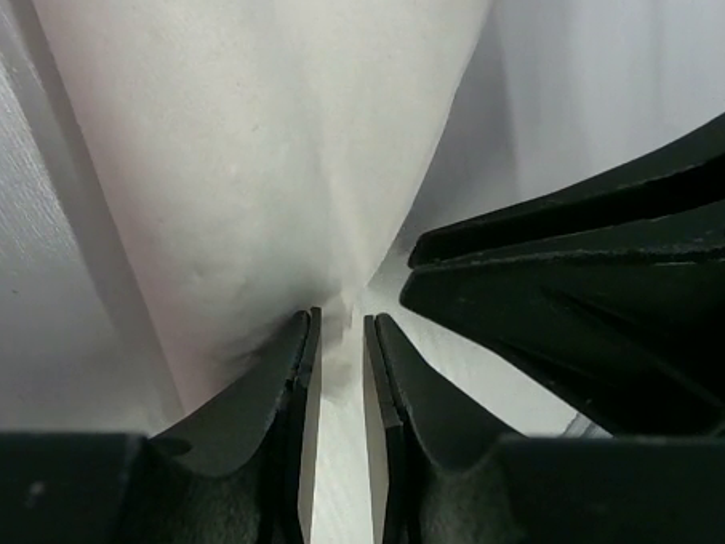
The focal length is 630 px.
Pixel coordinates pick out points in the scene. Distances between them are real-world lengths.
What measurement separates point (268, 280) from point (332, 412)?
1.89 inches

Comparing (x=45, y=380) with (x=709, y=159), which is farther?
(x=709, y=159)

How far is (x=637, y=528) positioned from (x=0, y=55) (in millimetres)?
112

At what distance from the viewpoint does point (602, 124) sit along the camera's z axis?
25.0 cm

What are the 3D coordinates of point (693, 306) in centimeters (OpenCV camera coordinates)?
(7.4, 0.8, 14.0)

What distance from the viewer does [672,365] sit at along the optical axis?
0.149 m

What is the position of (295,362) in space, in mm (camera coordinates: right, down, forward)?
(-12, 16, 112)

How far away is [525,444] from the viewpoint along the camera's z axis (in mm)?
35

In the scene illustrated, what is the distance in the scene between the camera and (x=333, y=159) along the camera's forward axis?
0.153 metres

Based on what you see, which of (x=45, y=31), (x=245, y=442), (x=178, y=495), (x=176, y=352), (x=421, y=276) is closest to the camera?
(x=178, y=495)

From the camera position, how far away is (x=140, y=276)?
0.123 meters

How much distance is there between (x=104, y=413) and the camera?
0.417 feet

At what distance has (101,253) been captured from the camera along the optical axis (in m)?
0.118

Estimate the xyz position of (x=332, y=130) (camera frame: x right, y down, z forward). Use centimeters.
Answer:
(-0.7, -3.4, 15.1)

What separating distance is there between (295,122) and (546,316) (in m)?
0.075

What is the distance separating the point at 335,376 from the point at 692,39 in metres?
0.250

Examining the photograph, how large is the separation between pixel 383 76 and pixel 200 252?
0.218ft

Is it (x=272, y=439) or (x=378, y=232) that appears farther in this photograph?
(x=378, y=232)

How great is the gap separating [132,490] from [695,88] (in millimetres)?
346

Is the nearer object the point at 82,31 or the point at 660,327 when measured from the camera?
the point at 82,31

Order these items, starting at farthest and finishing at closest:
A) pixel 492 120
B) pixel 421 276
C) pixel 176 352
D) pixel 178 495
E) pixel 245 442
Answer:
1. pixel 492 120
2. pixel 421 276
3. pixel 176 352
4. pixel 245 442
5. pixel 178 495

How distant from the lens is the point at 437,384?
101 millimetres

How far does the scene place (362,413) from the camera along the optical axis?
0.183 meters
